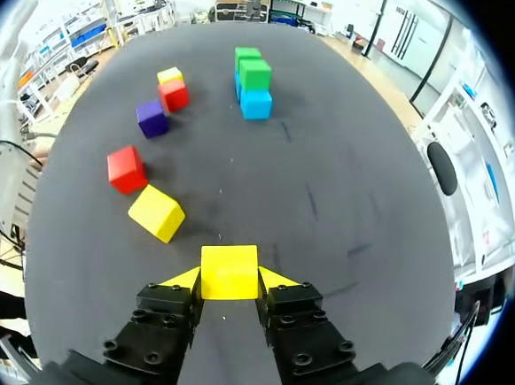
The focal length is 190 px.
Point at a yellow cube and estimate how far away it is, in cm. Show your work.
Location: (229, 267)
Endpoints: (200, 272), (258, 272)
Size in pixels = 258 - 200 = 58 px
True size: about 3.1 cm
Distance from the camera = focal length * true size / size in pixels = 190 * 3.1 / 58 = 10.2 cm
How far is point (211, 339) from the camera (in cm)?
12.1
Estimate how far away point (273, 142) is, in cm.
19.7
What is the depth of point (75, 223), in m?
0.152
